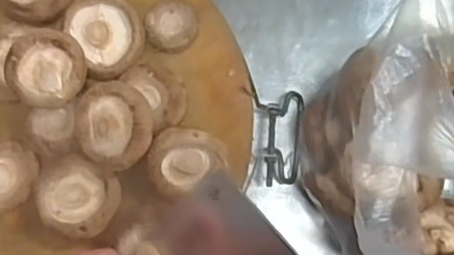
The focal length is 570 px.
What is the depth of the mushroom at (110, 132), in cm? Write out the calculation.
Endpoints: (116, 80), (116, 172)
Physical size ≈ 7.4 cm
Size in pixels = 172 − 80 = 92 px
Depth = focal length × physical size / size in pixels = 570 × 7.4 / 92 = 45.8 cm
